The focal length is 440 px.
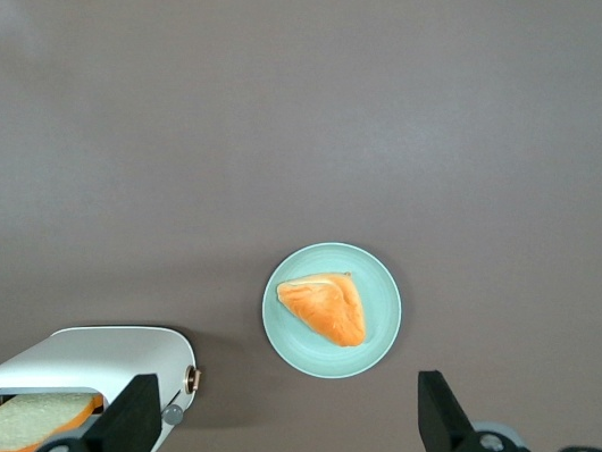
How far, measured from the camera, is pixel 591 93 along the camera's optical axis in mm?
605

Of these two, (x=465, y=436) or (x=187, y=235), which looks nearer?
(x=465, y=436)

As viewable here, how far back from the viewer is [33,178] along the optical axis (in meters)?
0.67

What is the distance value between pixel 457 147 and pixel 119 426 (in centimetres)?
60.3

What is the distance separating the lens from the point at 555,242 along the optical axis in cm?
62.5

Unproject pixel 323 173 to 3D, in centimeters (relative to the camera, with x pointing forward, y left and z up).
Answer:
(64.1, -3.3, 7.8)

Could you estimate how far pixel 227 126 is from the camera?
0.65 m

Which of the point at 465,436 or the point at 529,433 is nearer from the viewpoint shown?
the point at 465,436

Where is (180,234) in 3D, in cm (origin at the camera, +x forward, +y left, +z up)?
(66.4, 18.0, -1.3)

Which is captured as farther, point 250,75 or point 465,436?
point 250,75

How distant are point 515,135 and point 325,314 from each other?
1.231 ft

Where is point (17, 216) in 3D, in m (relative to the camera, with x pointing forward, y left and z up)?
(0.680, 0.431, 0.015)

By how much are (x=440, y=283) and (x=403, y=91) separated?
0.940ft

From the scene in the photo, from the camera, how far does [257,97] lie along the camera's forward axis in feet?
2.10

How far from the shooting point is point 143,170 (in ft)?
2.17

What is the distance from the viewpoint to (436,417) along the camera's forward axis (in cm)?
11.4

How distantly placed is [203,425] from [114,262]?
286mm

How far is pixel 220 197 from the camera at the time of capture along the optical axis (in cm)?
65.5

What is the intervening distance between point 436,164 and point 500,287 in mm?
207

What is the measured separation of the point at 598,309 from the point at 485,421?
0.24 m

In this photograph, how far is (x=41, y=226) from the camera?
67.8cm

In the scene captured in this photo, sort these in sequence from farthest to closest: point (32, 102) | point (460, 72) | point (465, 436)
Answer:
point (32, 102) > point (460, 72) > point (465, 436)

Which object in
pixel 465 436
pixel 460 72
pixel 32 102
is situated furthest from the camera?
pixel 32 102
